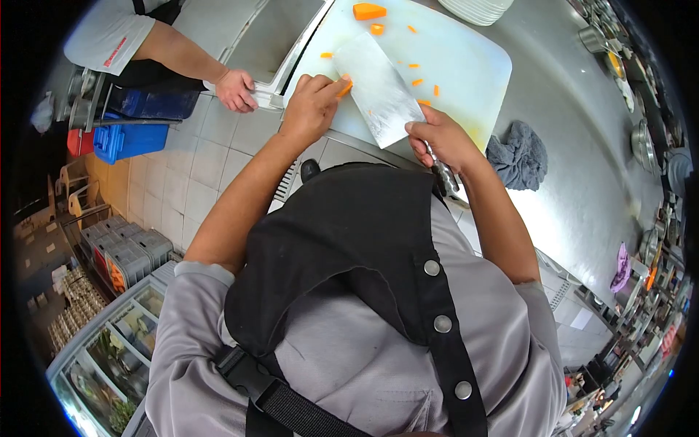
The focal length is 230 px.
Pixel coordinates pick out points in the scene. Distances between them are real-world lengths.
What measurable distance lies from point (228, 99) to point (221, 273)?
21.16 inches

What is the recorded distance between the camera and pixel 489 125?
352mm

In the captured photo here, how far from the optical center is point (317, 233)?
209 mm

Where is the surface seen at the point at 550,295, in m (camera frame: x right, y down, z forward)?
(1.779, 0.635, 1.413)

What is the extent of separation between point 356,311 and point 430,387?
84mm

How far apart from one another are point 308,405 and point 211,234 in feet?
0.810

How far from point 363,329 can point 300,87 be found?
1.128 feet

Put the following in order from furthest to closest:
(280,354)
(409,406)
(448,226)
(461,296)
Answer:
(448,226)
(461,296)
(280,354)
(409,406)

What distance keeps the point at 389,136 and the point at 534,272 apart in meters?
0.326

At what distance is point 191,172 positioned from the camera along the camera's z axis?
1.149 metres

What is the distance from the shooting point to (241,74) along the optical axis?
1.486 feet

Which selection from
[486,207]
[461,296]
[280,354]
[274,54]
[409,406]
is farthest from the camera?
[274,54]

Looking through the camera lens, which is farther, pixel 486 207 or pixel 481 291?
pixel 486 207

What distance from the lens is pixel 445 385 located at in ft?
0.391

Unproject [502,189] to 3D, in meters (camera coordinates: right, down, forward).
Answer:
(0.212, -0.054, 0.275)

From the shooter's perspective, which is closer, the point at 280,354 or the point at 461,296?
the point at 280,354

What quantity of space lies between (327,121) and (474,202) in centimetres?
26.8

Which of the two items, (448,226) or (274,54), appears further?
(274,54)

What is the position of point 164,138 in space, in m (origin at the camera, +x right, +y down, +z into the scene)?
(-1.325, -0.606, 1.019)

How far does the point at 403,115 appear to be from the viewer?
31.5 cm

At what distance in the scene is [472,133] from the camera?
0.361 metres

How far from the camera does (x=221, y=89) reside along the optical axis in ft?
1.535

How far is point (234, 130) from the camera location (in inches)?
43.20
